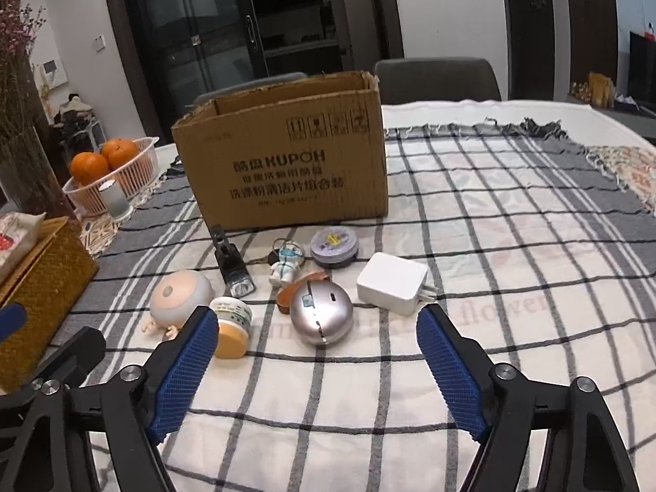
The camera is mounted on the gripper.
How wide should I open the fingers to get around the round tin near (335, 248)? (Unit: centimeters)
Around 4.9 centimeters

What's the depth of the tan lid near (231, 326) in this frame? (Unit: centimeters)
Around 23.0 centimeters

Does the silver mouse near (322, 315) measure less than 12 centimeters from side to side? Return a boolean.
True

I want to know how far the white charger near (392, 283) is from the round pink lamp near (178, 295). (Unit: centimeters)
Around 19.7 centimeters

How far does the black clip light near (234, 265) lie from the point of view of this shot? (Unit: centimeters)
Around 30.9 centimeters

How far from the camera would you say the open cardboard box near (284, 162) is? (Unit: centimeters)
Around 32.4 centimeters

